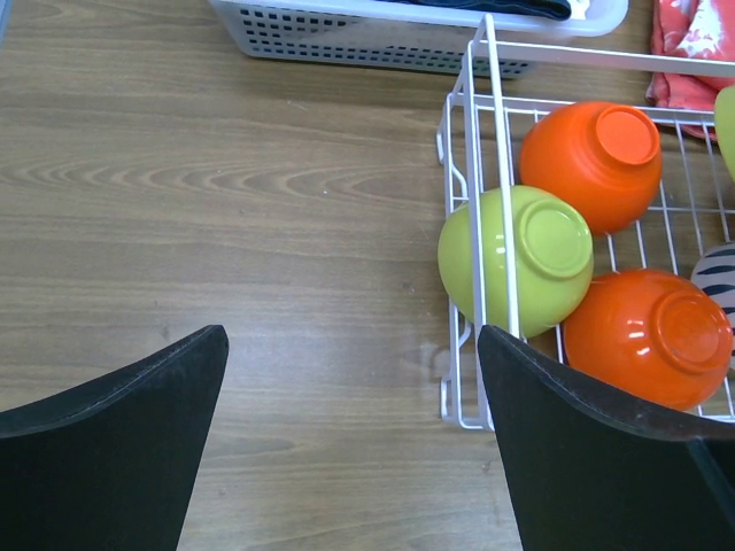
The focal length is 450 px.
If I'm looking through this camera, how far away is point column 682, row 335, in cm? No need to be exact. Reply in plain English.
In this image, the depth of point column 682, row 335 is roughly 28cm.
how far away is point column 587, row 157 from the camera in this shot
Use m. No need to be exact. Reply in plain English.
Point column 587, row 157 has a depth from the camera of 0.32m.
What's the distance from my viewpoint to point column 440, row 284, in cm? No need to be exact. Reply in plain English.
The range from the camera to point column 440, row 284 is 38cm.
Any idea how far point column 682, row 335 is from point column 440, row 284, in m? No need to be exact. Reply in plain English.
In the real scene, point column 682, row 335 and point column 440, row 284 are separated by 0.17m, point to point.
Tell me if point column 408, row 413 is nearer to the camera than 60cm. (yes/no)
yes
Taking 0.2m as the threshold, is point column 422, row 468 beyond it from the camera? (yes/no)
yes
